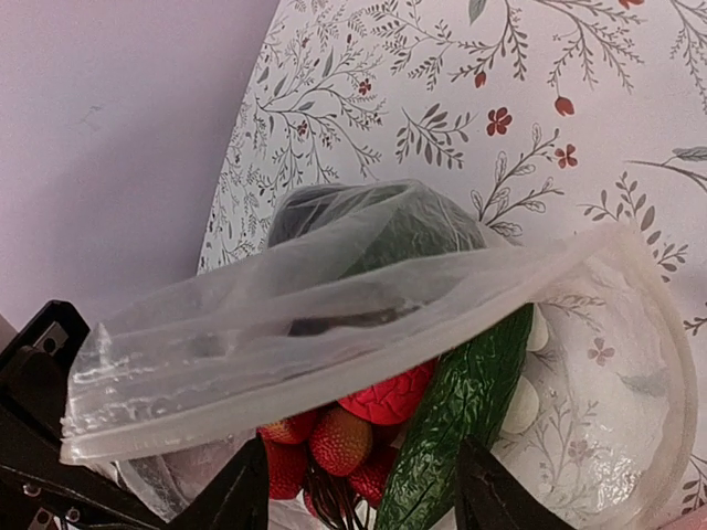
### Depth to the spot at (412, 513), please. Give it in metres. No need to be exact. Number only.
0.14

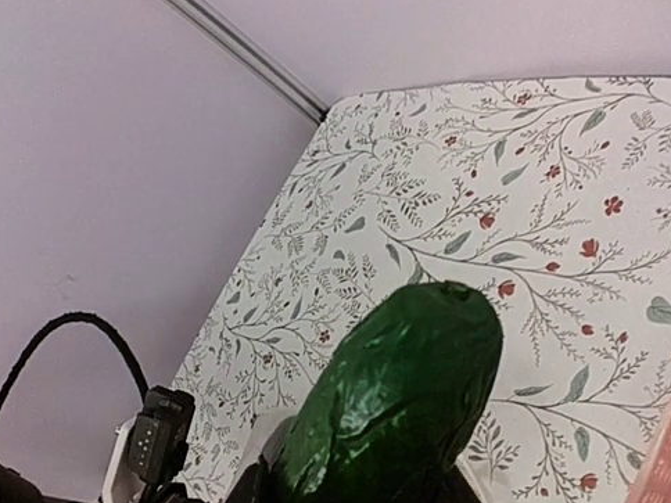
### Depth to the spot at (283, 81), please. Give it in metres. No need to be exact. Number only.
0.74

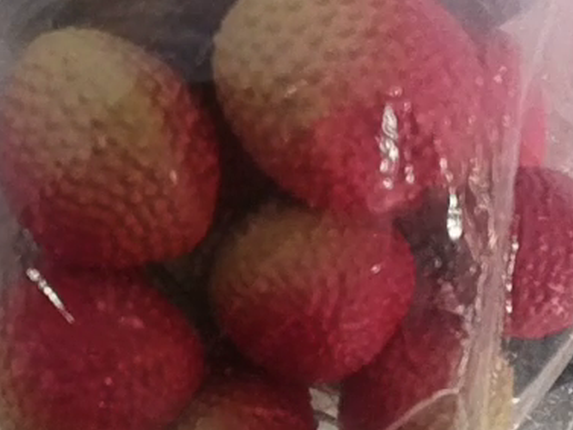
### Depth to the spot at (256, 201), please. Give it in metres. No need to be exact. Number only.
0.07

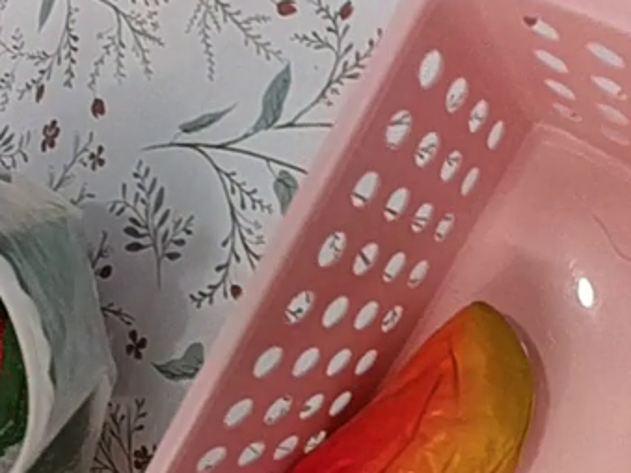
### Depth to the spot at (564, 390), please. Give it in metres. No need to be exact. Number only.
0.17

